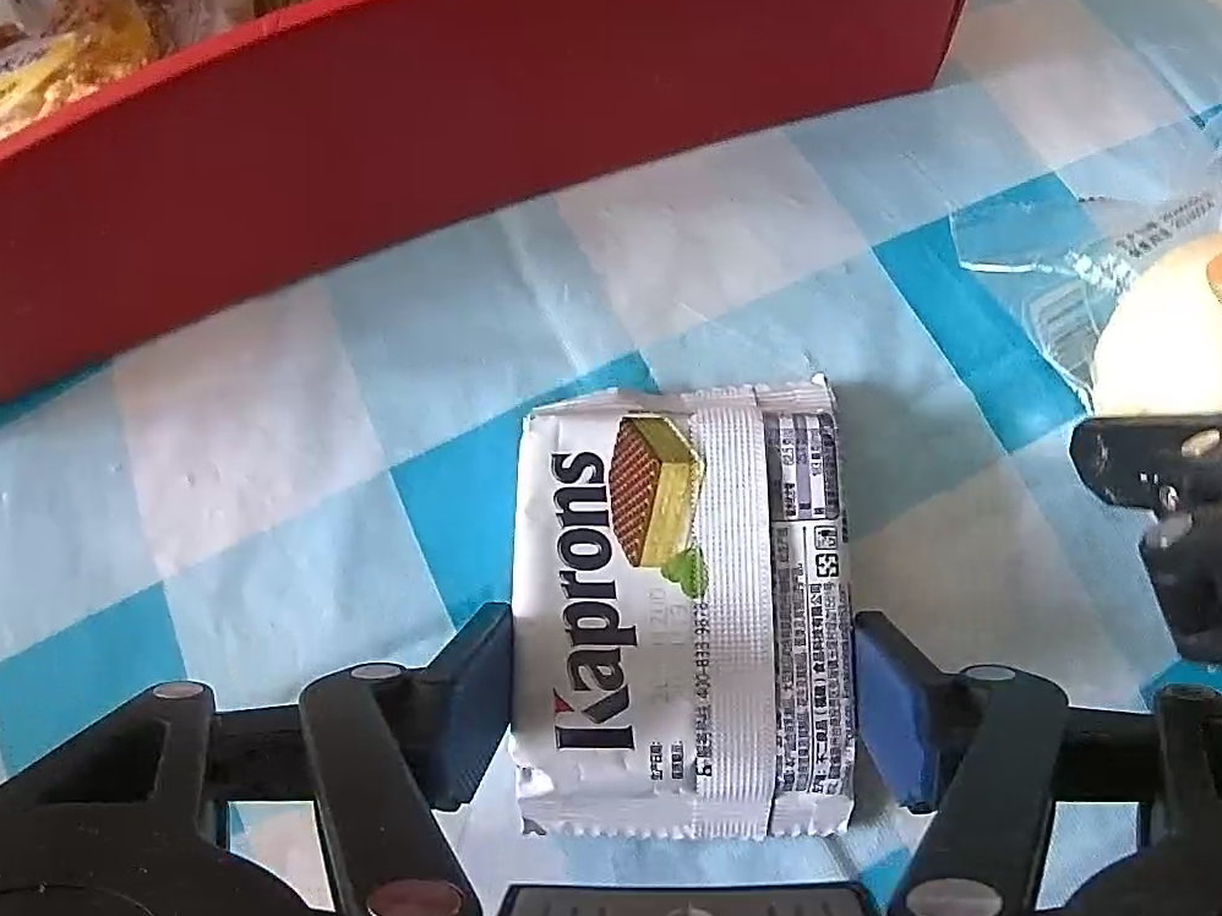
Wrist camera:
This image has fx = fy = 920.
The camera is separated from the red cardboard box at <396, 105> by 0.159 metres.
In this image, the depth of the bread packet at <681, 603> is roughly 0.143 metres.
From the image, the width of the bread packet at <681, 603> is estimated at 0.054 metres.
